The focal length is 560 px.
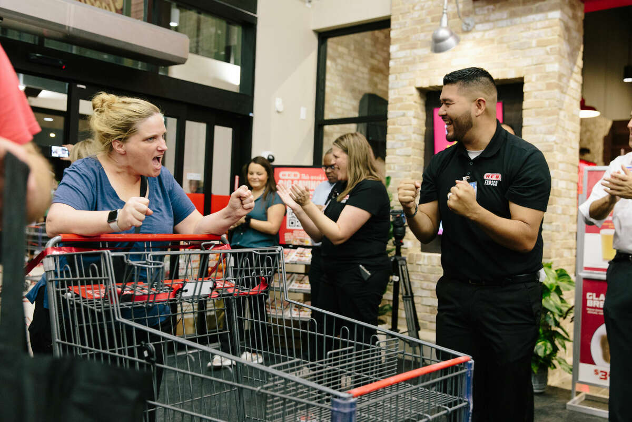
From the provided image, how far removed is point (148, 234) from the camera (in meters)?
1.57

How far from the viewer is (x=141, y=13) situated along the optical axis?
524cm

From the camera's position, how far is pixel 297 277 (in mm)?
5133

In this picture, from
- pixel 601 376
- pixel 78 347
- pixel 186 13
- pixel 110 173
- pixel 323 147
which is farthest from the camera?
pixel 323 147

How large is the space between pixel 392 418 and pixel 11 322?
790mm

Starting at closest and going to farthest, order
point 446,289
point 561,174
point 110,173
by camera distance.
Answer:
1. point 110,173
2. point 446,289
3. point 561,174

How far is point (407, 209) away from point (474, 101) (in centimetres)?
47

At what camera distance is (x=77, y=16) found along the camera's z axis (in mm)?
4102

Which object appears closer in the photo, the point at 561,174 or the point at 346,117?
the point at 561,174

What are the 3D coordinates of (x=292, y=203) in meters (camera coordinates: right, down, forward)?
(-0.12, -0.04, 2.91)

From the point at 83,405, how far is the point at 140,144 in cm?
115

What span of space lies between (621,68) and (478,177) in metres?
5.96

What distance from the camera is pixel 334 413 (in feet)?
3.34

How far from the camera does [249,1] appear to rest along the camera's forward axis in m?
6.14

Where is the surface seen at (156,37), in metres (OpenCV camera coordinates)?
(-1.31, -1.42, 4.63)

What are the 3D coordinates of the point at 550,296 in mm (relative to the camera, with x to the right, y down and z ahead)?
(1673, 606, 4020)

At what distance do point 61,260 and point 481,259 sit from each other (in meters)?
1.37

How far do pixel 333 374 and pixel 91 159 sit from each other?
98cm

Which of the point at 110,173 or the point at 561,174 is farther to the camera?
the point at 561,174

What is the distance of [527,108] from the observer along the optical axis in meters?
4.84

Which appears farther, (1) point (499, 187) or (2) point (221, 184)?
(2) point (221, 184)

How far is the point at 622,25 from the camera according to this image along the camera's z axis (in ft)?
22.9

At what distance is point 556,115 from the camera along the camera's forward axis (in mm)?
4703
